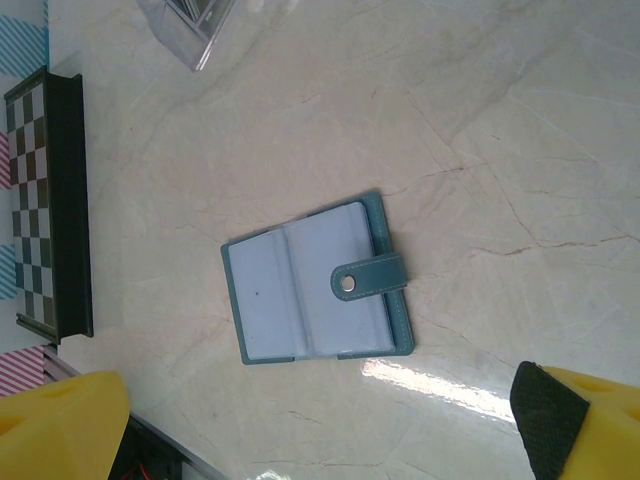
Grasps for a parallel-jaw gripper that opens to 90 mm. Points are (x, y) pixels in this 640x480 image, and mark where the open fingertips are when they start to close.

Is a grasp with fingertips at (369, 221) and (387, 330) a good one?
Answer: Yes

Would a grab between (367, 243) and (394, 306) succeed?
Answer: Yes

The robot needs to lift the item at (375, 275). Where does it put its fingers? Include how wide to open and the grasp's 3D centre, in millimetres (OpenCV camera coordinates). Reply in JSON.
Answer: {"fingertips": [[362, 242], [381, 312]], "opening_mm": 44, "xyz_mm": [35, 22, 241]}

